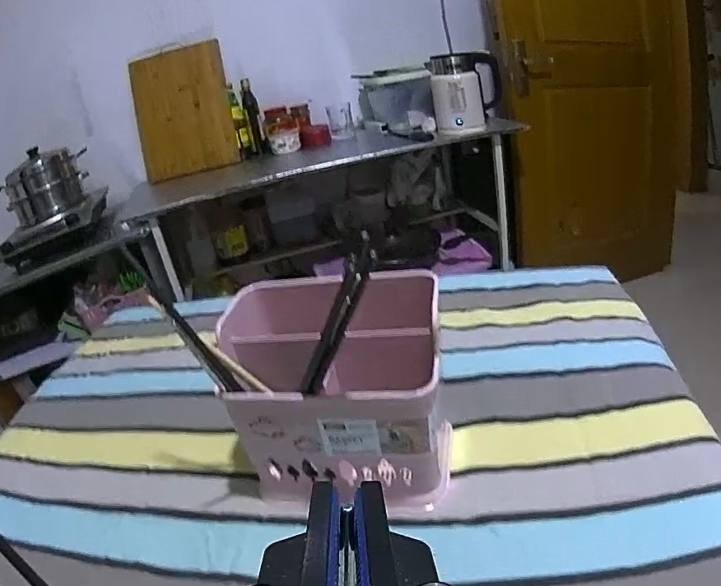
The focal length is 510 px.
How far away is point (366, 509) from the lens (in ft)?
0.33

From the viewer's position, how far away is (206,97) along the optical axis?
59.85 inches

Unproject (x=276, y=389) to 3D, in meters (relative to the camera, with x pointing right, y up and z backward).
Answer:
(-0.060, -0.069, -0.357)

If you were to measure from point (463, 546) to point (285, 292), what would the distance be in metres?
0.22

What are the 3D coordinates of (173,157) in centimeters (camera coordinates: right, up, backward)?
(-61.4, 46.9, -157.8)

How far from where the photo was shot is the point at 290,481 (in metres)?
0.35

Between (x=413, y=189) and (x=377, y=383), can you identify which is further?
(x=413, y=189)

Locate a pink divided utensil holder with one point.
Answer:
[345,395]

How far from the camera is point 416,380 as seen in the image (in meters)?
0.33

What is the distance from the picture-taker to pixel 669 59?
5.169ft

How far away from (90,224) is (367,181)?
3.100 ft

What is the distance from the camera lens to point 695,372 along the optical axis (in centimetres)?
140.4

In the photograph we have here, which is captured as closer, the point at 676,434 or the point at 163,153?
the point at 676,434

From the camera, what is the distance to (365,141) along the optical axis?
151.7 cm

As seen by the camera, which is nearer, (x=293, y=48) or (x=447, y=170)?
(x=293, y=48)

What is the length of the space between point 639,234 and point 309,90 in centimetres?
140.7

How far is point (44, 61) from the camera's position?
1.35 metres

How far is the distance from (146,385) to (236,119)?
4.192 feet
